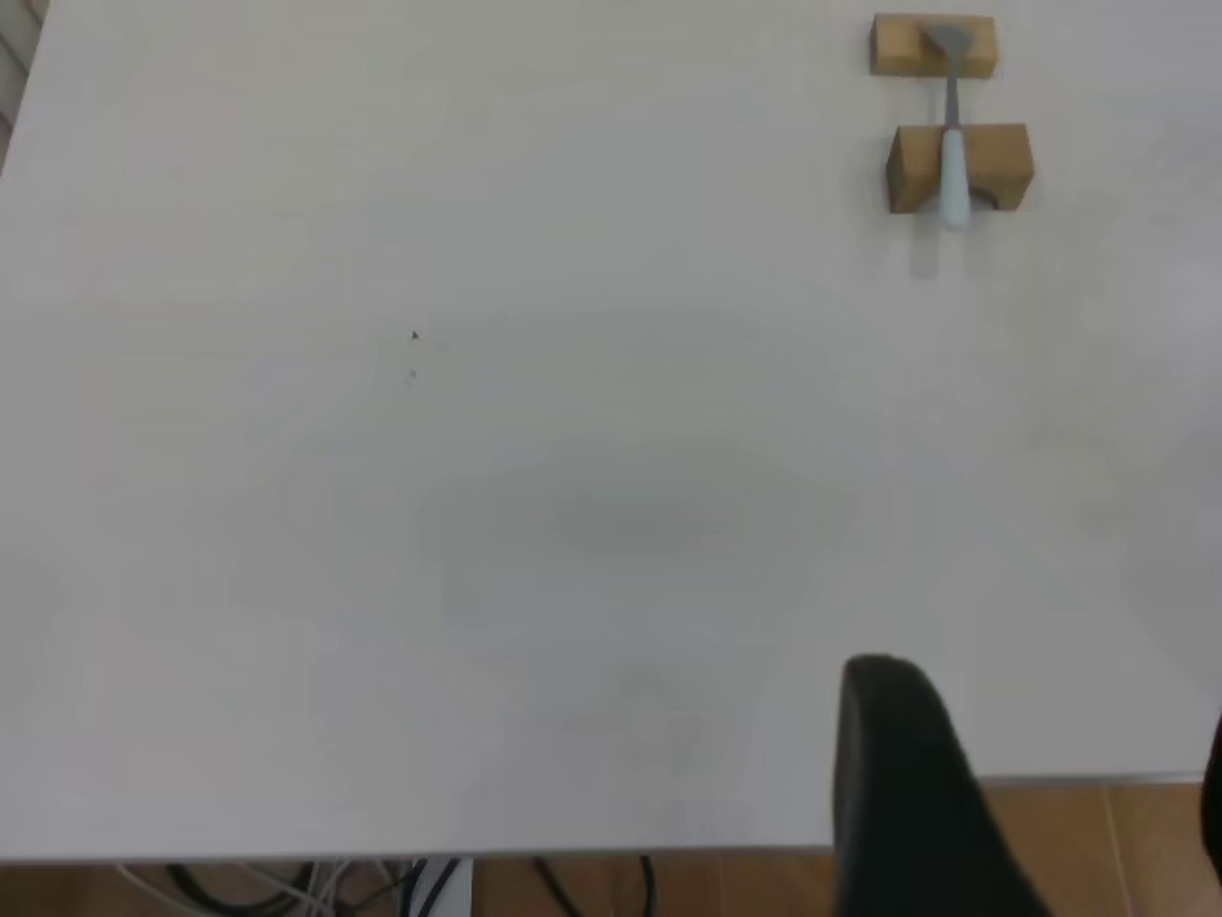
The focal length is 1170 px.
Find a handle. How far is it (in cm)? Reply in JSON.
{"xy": [957, 201], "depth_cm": 55.0}
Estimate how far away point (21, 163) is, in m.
0.607
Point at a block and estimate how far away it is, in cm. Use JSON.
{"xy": [999, 148], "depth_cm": 55.8}
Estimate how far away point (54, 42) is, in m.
0.641
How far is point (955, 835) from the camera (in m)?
0.092
